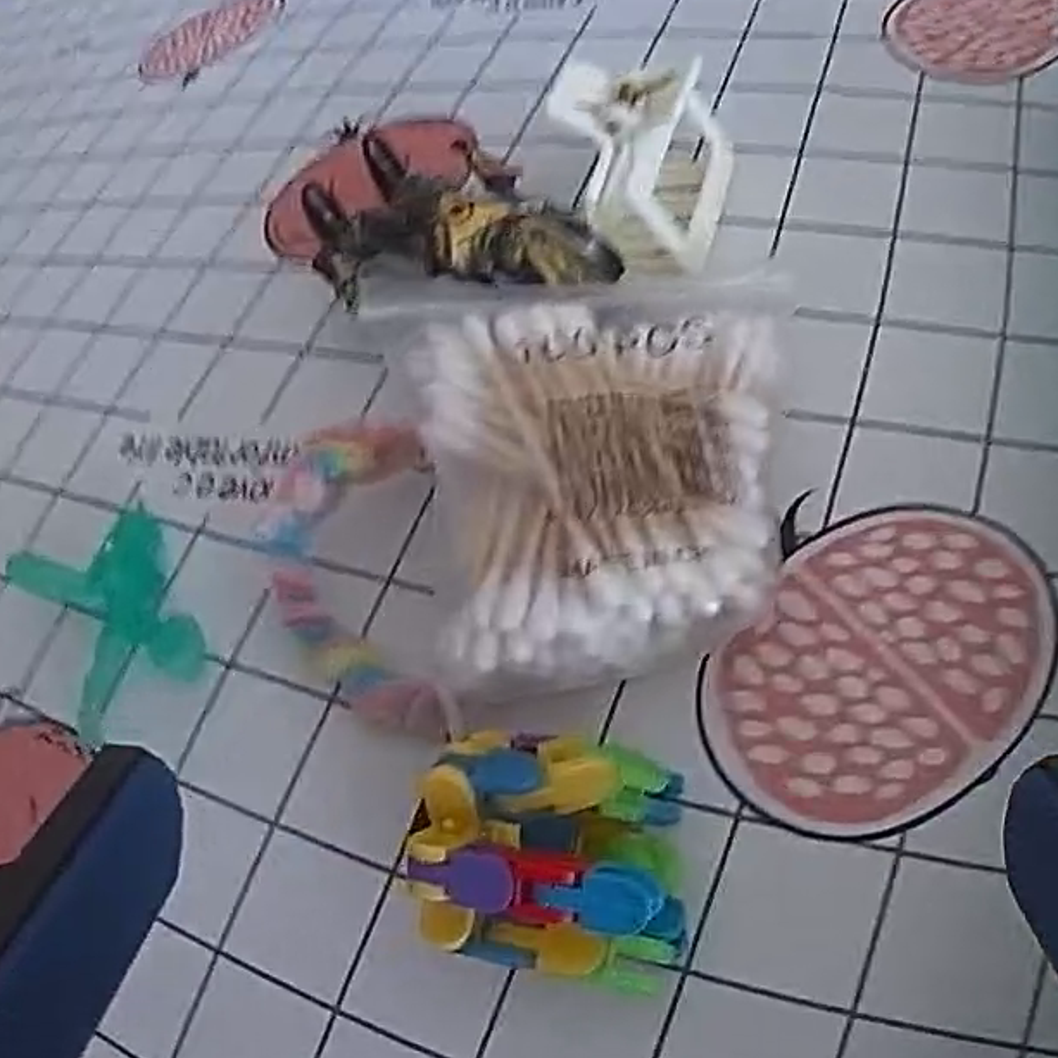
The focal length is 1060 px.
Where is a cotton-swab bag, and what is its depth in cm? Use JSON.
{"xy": [599, 496], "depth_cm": 18.2}
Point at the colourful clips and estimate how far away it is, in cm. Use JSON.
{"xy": [546, 863], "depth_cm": 14.7}
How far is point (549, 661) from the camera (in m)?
0.175
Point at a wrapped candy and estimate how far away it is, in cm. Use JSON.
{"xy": [472, 235], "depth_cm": 24.3}
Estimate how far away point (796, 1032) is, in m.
0.150
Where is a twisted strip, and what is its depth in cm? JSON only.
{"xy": [344, 660], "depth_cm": 21.4}
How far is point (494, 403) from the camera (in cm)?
19.5
